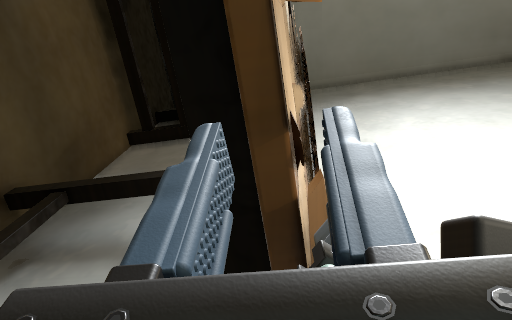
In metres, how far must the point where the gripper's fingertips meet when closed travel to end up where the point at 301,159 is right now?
0.112

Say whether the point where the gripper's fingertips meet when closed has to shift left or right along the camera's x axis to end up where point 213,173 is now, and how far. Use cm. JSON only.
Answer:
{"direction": "left", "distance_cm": 2.1}

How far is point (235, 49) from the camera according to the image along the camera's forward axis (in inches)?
9.14

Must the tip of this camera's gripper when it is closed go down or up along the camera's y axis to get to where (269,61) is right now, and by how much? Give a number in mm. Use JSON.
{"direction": "up", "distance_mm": 55}

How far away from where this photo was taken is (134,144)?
162.5 centimetres

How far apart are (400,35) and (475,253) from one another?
2.058 metres

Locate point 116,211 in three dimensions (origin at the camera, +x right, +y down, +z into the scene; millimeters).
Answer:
(-383, 141, 1045)

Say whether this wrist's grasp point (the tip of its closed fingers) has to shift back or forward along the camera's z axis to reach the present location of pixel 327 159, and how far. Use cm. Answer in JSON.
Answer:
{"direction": "back", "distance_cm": 3.9}

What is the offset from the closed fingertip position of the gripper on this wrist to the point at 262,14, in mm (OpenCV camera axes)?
(-4, -80, 70)

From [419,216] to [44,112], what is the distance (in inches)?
41.46

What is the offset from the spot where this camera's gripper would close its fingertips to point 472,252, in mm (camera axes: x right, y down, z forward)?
(80, 43, 2)

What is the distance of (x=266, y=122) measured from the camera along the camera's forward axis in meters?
0.247

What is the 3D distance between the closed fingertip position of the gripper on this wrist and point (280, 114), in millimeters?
94

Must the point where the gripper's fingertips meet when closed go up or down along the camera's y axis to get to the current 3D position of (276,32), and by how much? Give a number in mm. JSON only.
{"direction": "up", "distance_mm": 69}

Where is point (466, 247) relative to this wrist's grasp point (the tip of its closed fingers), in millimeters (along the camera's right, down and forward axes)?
(80, 42, 5)

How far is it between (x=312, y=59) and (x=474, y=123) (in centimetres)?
102.0

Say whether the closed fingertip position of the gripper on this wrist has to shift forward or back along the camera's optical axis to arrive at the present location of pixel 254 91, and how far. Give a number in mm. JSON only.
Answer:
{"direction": "forward", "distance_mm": 87}

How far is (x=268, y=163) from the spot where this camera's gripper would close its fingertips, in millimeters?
105

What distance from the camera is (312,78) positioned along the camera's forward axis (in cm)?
210.1

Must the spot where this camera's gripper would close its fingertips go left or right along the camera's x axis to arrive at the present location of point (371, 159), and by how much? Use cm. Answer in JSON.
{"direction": "right", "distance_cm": 2.5}
